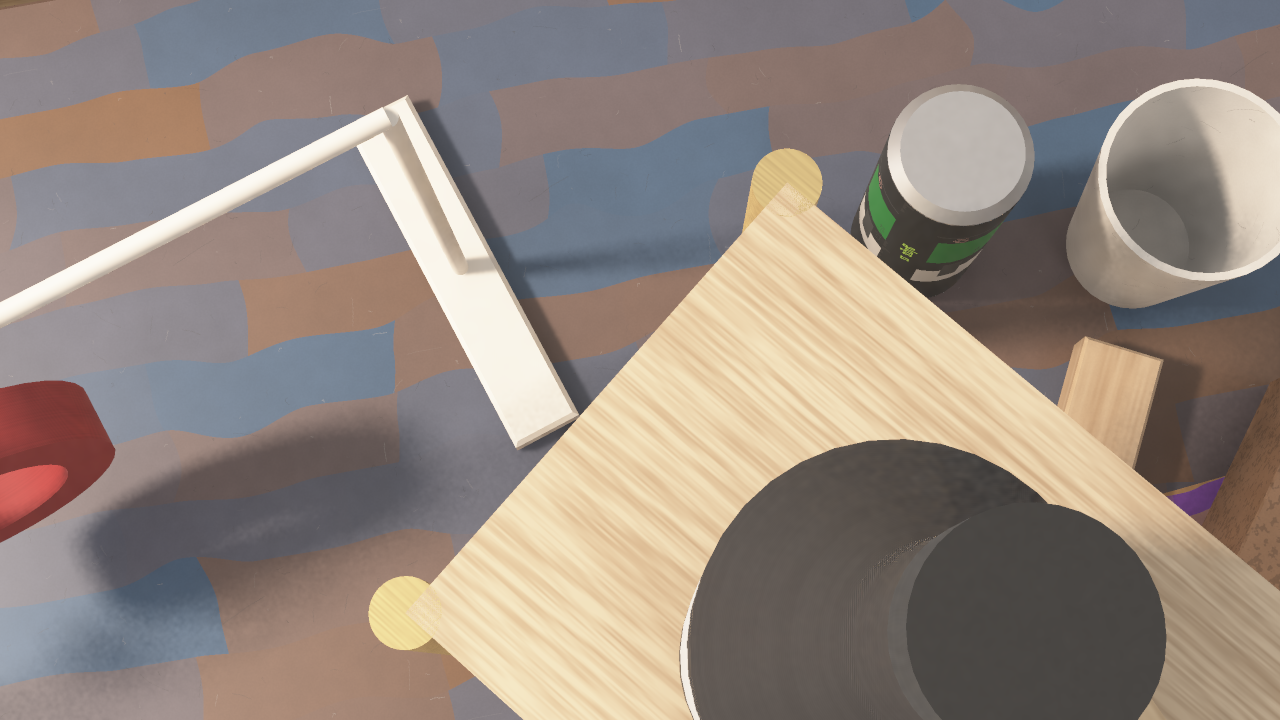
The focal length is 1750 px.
the cup near (1179, 195) camera distance - 747 millimetres
the point at (82, 328) camera distance - 758 millimetres
the point at (1163, 230) distance from viewpoint - 756 millimetres
distance from camera to the point at (1070, 429) - 509 millimetres
deeper of the point at (255, 643) and the point at (521, 603) - the point at (255, 643)
estimated 3D distance, the can near (944, 184) to the cup near (1179, 195) - 171 millimetres
3D dist the point at (255, 643) to the point at (1070, 429) - 376 millimetres
